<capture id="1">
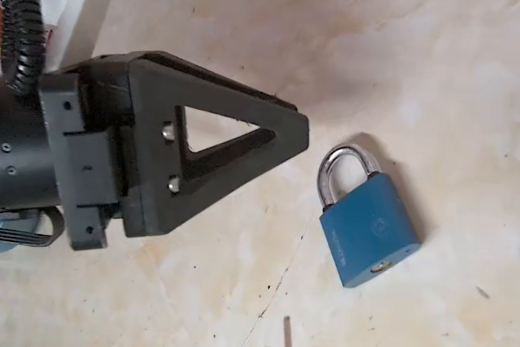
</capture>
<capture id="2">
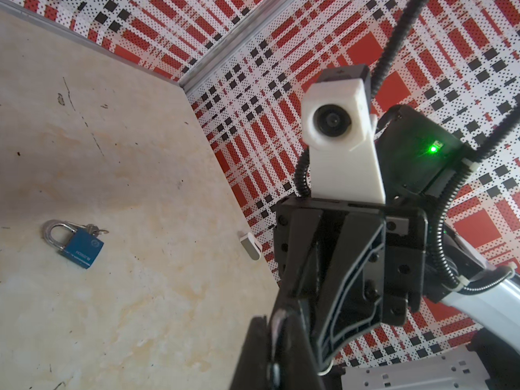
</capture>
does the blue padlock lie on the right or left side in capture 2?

Left.

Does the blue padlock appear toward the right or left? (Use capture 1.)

Right.

